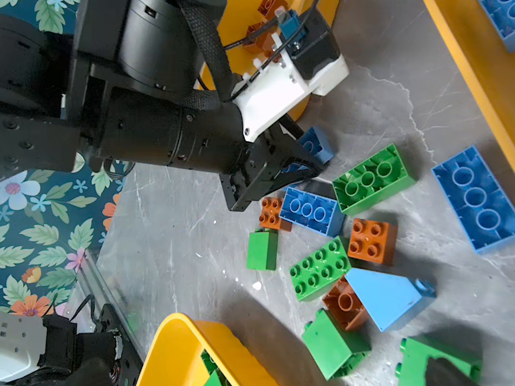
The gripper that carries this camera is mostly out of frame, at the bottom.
What's the spacing between the jaw tips and the oblong green lego at pixel (324, 266)?
Answer:
0.196 metres
how far do I still have to push forward to be even with the stray green brick at pixel (377, 177)
Answer:
0.186 metres
Is it a move to the right to line the TCP up with the stray green brick at pixel (377, 177)? (yes/no)
Answer:
Yes
